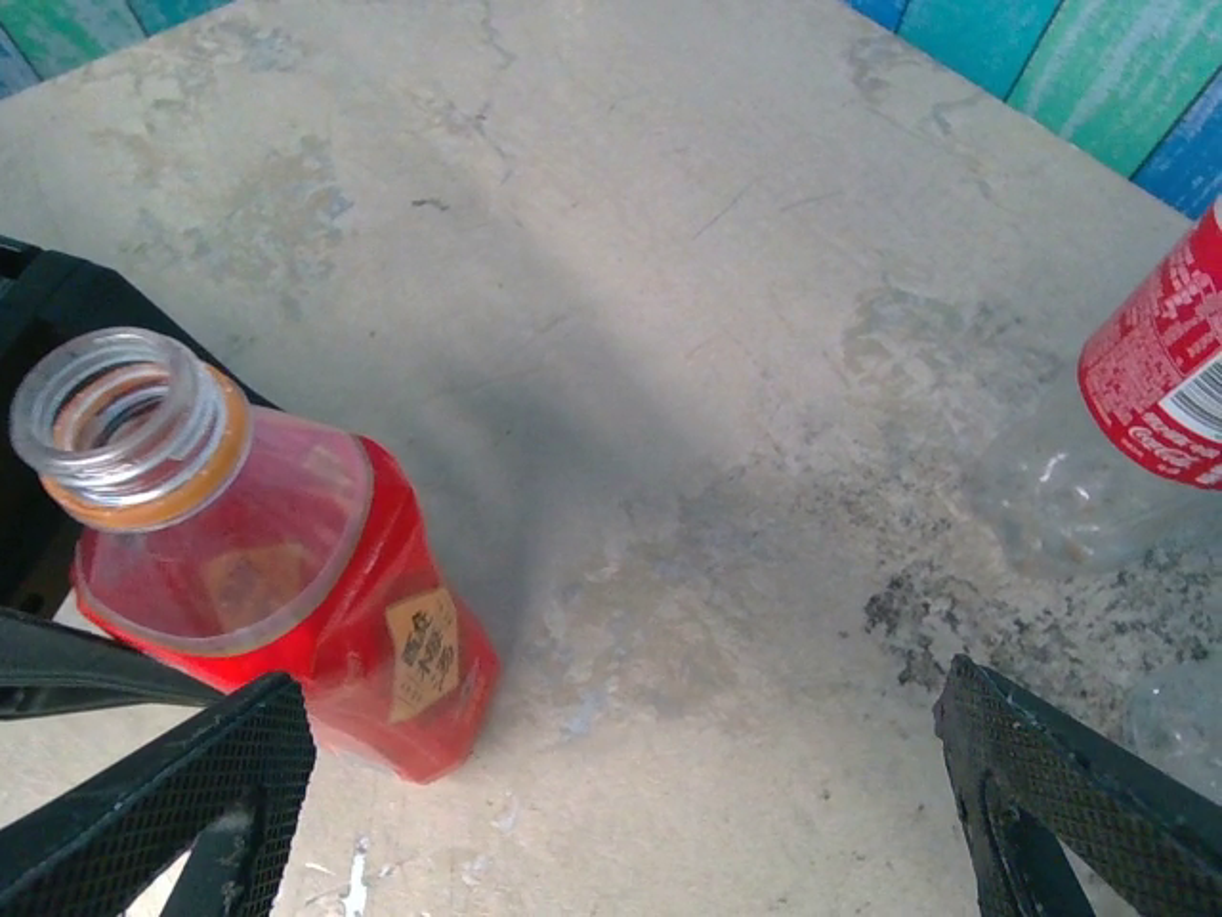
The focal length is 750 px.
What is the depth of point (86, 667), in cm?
15.4
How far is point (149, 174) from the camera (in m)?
0.45
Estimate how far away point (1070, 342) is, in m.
0.39
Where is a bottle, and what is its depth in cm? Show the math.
Position in the image: (252, 545)
Edge pixels: (191, 674), (318, 424)
Size in pixels = sqrt((318 - 191)**2 + (674 - 424)**2) = 280 px
Actual size ~ 5.4 cm
Depth = focal length * actual size / size in pixels = 750 * 5.4 / 280 = 14.5 cm
